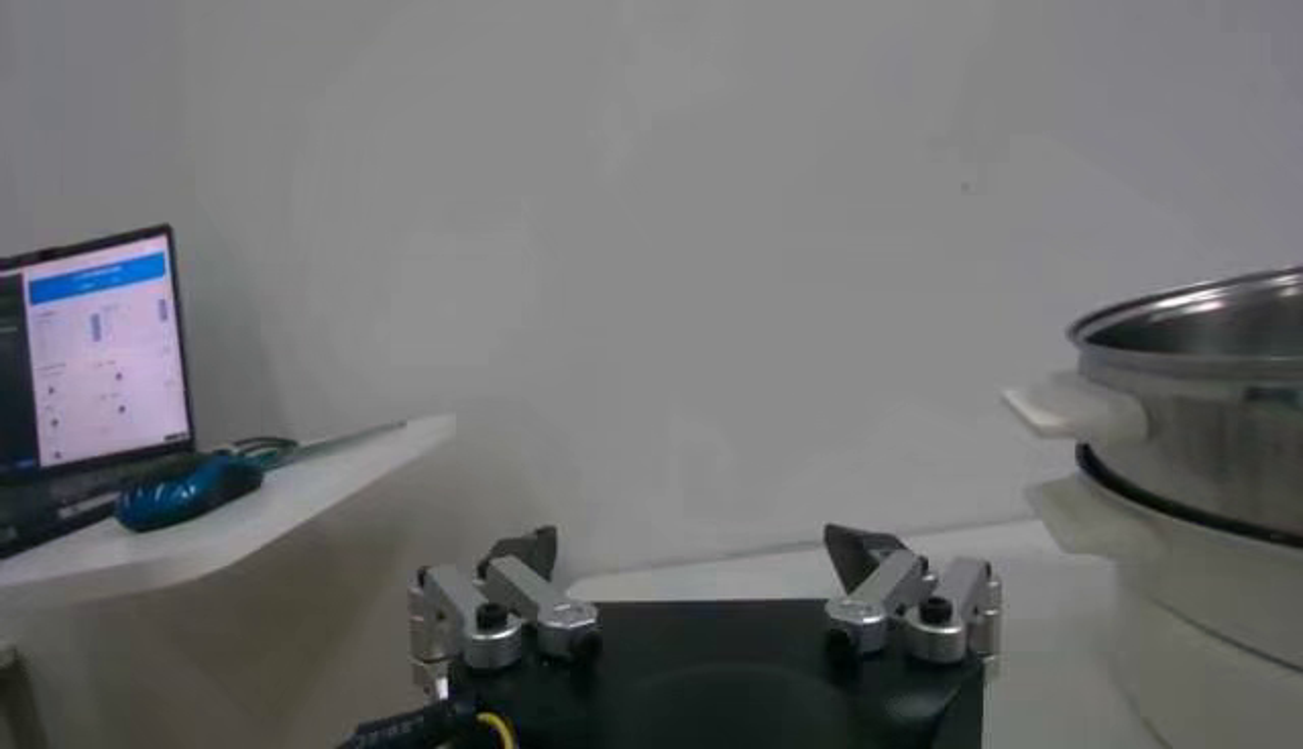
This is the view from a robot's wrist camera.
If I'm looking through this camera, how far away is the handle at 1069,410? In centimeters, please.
32.1

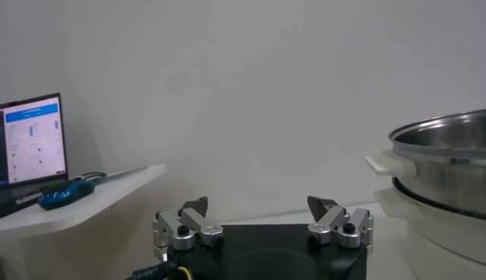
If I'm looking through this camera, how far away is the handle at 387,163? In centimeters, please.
33.8

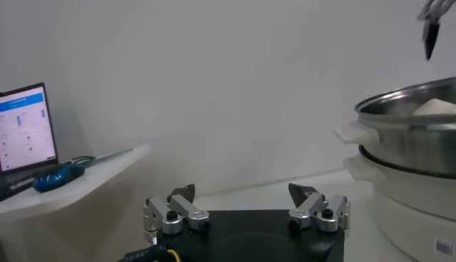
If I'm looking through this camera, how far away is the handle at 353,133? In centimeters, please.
34.6

